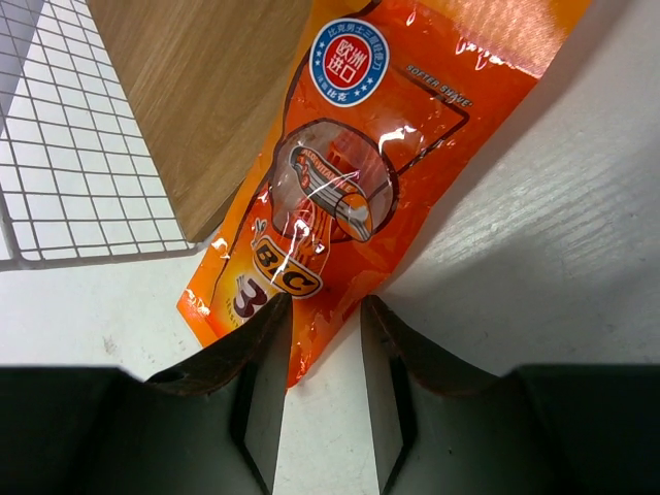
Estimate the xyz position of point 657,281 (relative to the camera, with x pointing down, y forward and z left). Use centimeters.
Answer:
(0.9, 10.0, -8.2)

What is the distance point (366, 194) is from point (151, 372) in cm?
20.5

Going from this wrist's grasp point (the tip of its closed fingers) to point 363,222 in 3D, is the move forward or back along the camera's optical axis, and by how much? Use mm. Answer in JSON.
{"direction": "back", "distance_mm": 21}

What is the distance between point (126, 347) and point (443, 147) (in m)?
0.253

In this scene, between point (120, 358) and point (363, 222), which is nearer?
point (363, 222)

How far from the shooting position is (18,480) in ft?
0.093

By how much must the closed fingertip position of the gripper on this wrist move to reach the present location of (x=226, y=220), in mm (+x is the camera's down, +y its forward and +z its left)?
(-30, 20, 39)

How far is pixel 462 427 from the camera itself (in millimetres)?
45

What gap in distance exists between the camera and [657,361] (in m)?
0.101

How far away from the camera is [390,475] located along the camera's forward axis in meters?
0.080

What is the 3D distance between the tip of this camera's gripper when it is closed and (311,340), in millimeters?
20

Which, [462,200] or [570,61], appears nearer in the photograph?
[570,61]

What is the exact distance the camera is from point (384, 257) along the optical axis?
5.24 inches

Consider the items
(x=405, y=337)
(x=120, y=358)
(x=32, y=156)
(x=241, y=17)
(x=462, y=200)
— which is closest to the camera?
(x=405, y=337)

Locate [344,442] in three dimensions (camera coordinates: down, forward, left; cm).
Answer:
(8.0, 16.4, -0.7)

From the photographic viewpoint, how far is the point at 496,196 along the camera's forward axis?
12.1 cm

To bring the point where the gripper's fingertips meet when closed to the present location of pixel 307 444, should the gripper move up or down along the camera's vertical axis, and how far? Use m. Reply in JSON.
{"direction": "down", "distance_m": 0.068}

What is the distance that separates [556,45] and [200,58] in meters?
0.144

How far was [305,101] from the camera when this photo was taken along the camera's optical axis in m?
0.126

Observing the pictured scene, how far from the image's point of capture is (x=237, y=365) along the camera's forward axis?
0.082m

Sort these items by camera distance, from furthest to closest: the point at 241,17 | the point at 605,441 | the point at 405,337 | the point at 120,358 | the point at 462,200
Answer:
1. the point at 120,358
2. the point at 241,17
3. the point at 462,200
4. the point at 405,337
5. the point at 605,441

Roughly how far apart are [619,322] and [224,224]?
0.458 ft

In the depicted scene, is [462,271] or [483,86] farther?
[462,271]

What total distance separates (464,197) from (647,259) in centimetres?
4.9

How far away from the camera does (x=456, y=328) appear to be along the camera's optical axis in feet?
0.434

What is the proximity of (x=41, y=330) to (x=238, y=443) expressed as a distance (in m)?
0.396

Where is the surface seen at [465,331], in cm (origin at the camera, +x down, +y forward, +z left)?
(2.7, 13.0, -4.4)
